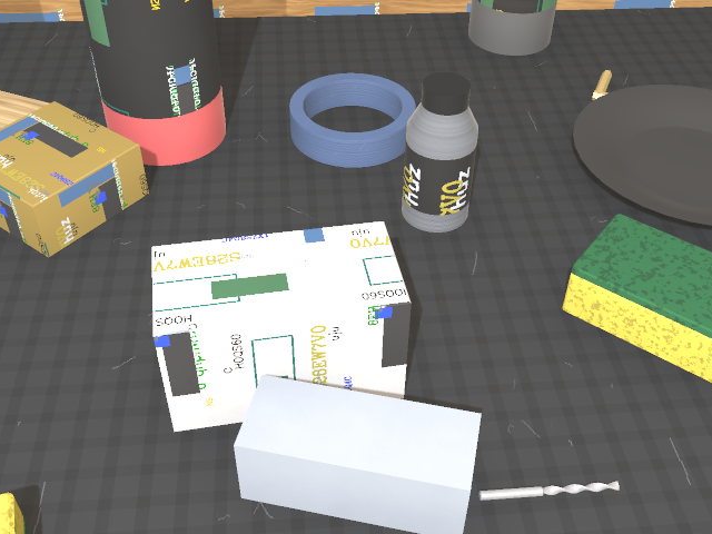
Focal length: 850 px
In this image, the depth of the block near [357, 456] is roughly 38.7cm.
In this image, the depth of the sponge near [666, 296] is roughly 47.6cm.
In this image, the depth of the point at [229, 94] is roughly 70.1cm.
